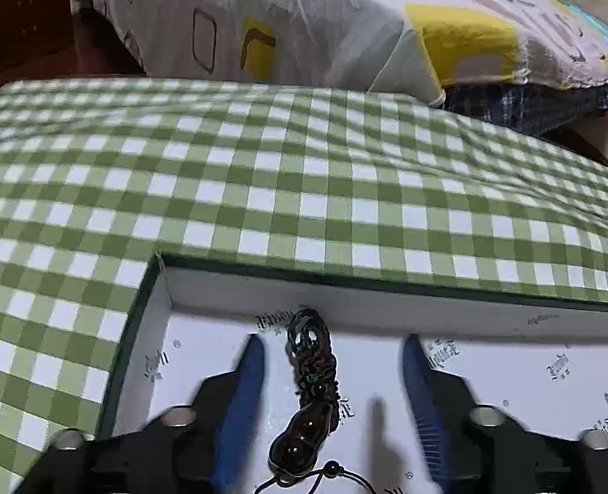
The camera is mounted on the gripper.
**Question:** need distance pixel (232, 364) to pixel (316, 136)
(Unit: inches) Answer in JSON.
**Answer:** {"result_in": 6.6}

**Question:** Locate the black pendant and estimate the distance from the camera (inches). Answer in JSON.
**Answer:** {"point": [308, 413], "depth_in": 5.1}

**Question:** Pixel (78, 195) is how far from the camera? (Unit: inches) Answer in JSON.
**Answer:** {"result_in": 7.7}

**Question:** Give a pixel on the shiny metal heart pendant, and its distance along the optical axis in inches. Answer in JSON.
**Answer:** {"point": null, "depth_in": null}

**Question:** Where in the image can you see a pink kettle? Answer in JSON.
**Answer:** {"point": null}

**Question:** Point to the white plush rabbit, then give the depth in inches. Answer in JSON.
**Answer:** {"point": null, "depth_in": null}

